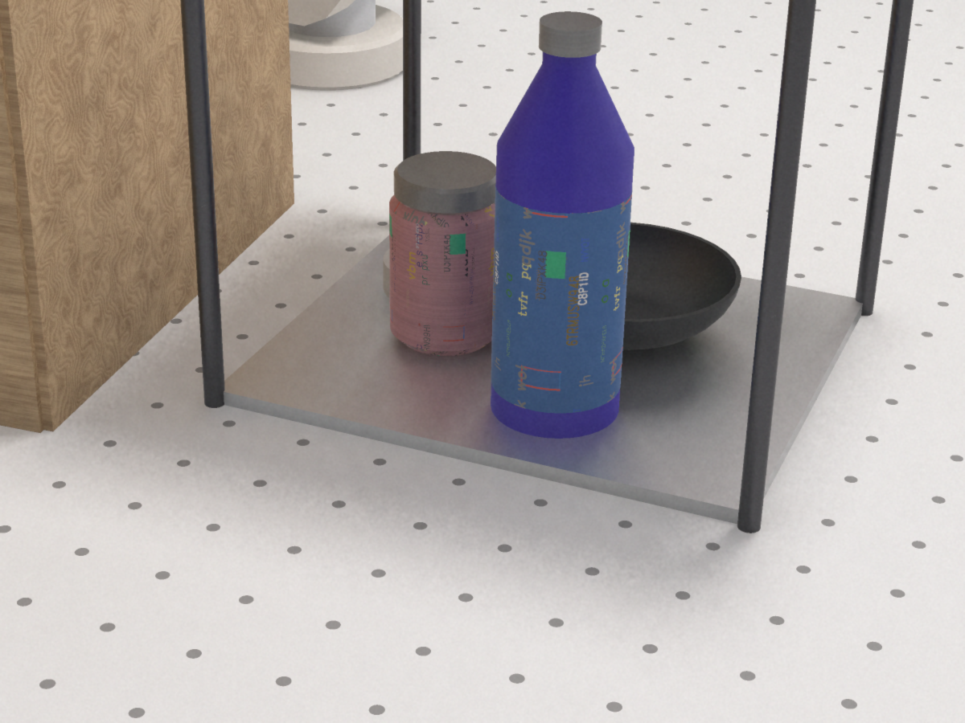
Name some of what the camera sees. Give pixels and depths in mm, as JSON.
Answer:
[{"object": "jar", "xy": [442, 252], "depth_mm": 1002}]

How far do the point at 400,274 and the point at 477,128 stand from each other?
372mm

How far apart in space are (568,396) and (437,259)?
0.113m

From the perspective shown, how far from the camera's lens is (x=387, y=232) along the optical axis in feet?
3.946

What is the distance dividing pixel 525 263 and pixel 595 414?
0.093m

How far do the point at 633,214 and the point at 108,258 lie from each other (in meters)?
0.383

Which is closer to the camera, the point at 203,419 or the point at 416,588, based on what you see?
the point at 416,588

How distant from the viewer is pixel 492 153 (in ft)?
4.352

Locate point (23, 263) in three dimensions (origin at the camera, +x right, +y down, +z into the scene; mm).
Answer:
(-227, -48, 928)

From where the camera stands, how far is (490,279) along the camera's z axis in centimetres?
102.2

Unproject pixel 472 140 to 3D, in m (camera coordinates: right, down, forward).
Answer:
(-0.007, -0.159, 1.348)

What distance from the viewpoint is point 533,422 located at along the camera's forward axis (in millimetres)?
959

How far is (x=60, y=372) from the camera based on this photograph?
0.971 m

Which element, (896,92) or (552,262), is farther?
(896,92)

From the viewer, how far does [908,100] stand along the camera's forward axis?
56.62 inches

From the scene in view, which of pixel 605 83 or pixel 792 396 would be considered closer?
pixel 792 396

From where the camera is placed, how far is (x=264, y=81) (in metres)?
1.162

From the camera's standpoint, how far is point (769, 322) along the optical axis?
84.8cm
